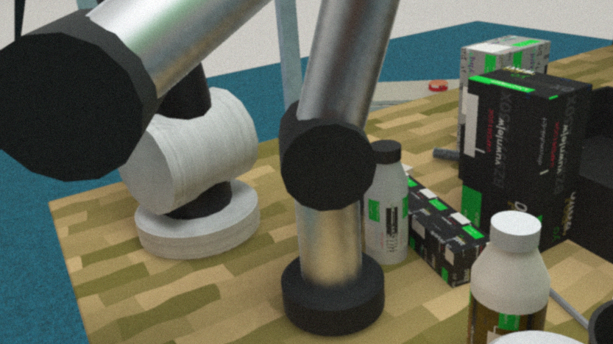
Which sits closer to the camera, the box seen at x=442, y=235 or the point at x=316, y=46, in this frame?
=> The point at x=316, y=46.
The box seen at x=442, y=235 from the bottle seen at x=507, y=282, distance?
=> 0.165 m.
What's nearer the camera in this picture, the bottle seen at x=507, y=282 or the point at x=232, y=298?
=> The bottle seen at x=507, y=282.
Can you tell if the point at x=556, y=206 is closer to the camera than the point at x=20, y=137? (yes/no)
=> No.
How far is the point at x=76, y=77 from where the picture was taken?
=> 0.230 m.
